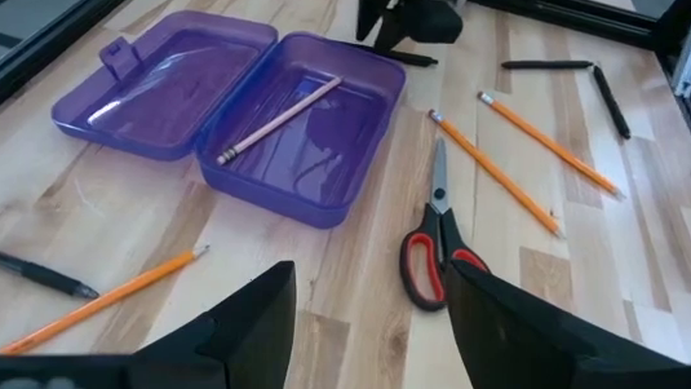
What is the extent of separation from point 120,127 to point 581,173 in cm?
46.6

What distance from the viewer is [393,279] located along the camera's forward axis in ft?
1.083

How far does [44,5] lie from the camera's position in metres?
1.871

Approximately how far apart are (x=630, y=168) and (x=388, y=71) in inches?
11.43

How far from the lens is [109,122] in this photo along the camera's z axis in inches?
15.08

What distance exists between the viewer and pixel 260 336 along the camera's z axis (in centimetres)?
7.0

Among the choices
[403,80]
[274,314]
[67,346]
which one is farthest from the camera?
[403,80]

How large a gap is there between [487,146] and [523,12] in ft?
1.090

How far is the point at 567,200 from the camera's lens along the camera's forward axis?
41.9 centimetres

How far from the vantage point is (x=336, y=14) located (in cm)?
57.1

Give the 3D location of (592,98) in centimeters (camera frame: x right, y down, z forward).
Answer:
(31.7, -12.3, 54.3)

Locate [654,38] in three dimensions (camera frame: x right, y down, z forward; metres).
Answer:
(0.472, -0.239, 0.650)

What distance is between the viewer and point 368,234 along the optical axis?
353mm

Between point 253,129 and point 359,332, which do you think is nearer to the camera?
point 359,332

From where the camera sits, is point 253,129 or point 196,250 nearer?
point 196,250

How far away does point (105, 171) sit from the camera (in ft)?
1.144

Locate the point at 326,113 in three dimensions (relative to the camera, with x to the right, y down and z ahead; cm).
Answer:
(-2.0, -8.4, 43.8)

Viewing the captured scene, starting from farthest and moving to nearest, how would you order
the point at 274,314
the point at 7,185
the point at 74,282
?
the point at 7,185 → the point at 74,282 → the point at 274,314

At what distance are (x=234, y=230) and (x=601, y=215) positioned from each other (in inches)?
13.82

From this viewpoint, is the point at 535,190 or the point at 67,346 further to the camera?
the point at 535,190

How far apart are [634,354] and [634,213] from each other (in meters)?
0.440

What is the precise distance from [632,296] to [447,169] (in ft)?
0.633

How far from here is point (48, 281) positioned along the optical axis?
0.912ft
